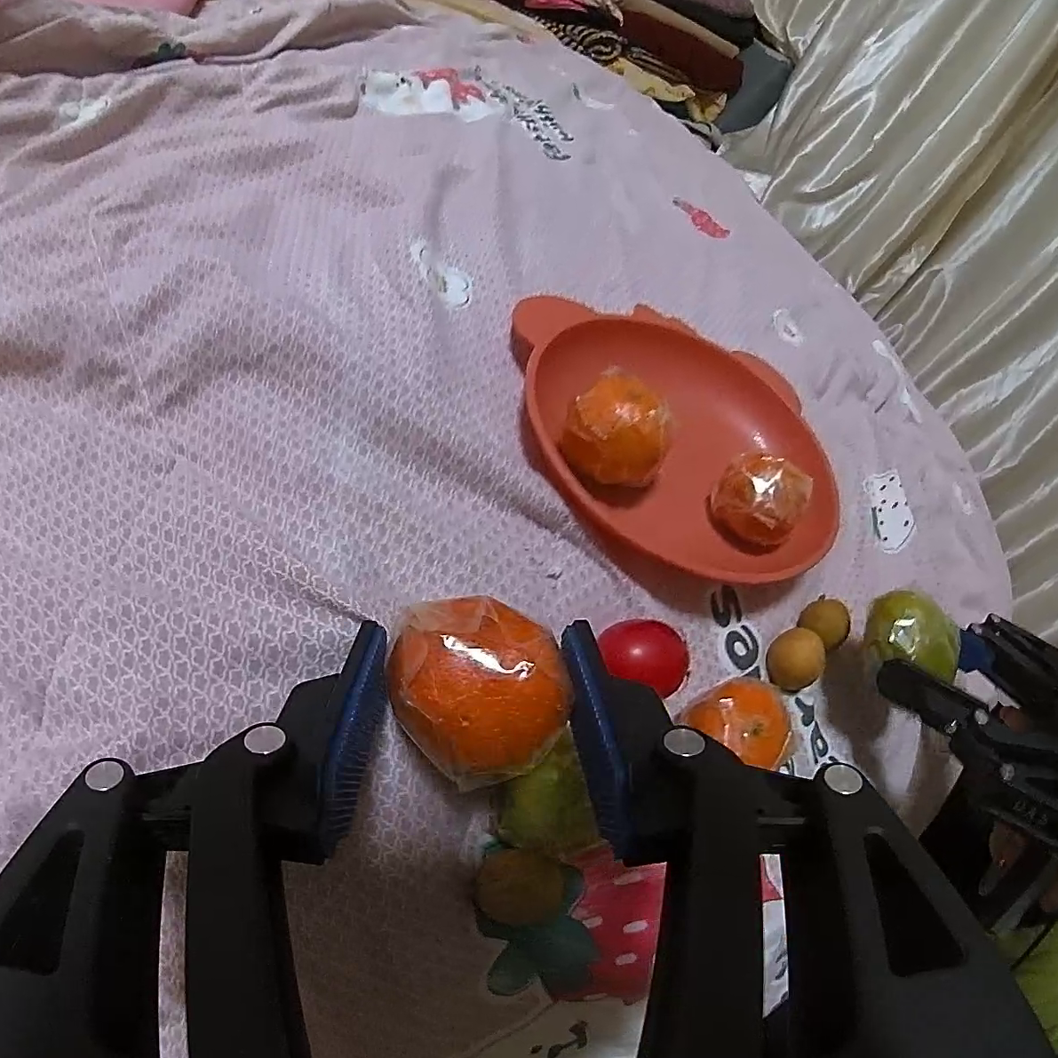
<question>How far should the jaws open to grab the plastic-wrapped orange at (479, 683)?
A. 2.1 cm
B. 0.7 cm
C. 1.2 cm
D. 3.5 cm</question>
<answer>D.</answer>
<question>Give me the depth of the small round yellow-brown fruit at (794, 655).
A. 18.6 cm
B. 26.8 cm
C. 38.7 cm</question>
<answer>A.</answer>
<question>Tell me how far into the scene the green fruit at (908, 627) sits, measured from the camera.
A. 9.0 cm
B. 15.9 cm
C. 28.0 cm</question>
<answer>B.</answer>
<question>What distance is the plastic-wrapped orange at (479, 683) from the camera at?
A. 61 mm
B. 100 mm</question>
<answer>B.</answer>
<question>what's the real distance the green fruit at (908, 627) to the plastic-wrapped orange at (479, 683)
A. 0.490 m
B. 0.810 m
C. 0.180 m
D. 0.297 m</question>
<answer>C.</answer>
